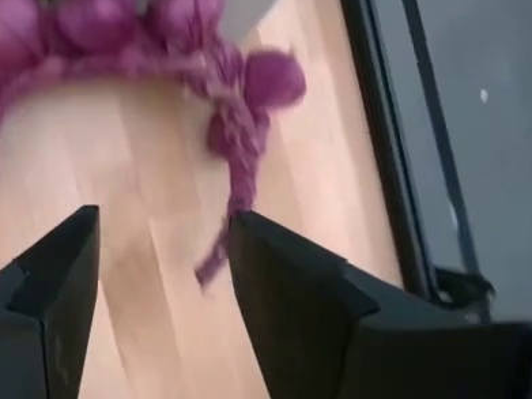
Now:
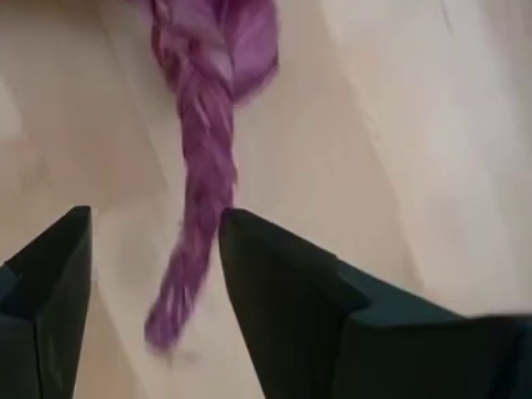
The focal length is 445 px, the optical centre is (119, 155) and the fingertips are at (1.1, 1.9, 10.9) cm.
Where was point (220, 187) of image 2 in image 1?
[250, 199]
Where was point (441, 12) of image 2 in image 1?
[330, 139]
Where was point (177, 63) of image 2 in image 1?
[233, 139]
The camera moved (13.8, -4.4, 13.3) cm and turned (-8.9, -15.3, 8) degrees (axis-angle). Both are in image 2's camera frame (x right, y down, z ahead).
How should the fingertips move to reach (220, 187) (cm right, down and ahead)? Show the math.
In image 1: (250, 199)
Lens distortion: small
Corrected for the turn = (250, 199) rotated by (8.9, 15.3, -8) degrees = (394, 101)
Parallax in x = 394 - 220 = 174 px
Pixels from centre = 394 - 119 = 275 px
Depth = (focal length * move right - pixels from centre * move ahead) / parallax = (445 * 13.8 - 275 * 13.3) / 174 = (6141 - 3657.5) / 174 = 2483.5 / 174 = 14.3 cm
Right of the camera = (x - centre x) * depth / focal length = (220 - 119) * 14.3 / 445 = 3.2 cm
Down from the camera = (y - centre y) * depth / focal length = (187 - 155) * 14.3 / 445 = 1.0 cm
From the fingertips = (right, down, depth) - fingertips = (3.2, 1.0, 14.3) - (1.1, 1.9, 10.9) = (2.1, -0.9, 3.4) cm
Between the fingers? no
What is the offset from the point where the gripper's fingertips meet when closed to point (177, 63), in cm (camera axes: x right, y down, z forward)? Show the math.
In image 1: (233, 139)
Lens distortion: small
Corrected for the turn = (233, 139) rotated by (8.9, 15.3, -8) degrees = (367, 35)
Parallax in x = 367 - 177 = 190 px
Pixels from centre = 367 - 119 = 248 px
Depth = (focal length * move right - pixels from centre * move ahead) / parallax = (445 * 13.8 - 248 * 13.3) / 190 = (6141 - 3298.4) / 190 = 2842.6 / 190 = 15.0 cm
Right of the camera = (x - centre x) * depth / focal length = (177 - 119) * 15.0 / 445 = 2.0 cm
Down from the camera = (y - centre y) * depth / focal length = (63 - 155) * 15.0 / 445 = -3.1 cm
From the fingertips = (right, down, depth) - fingertips = (2.0, -3.1, 15.0) - (1.1, 1.9, 10.9) = (0.9, -5.0, 4.1) cm
Between the fingers? no
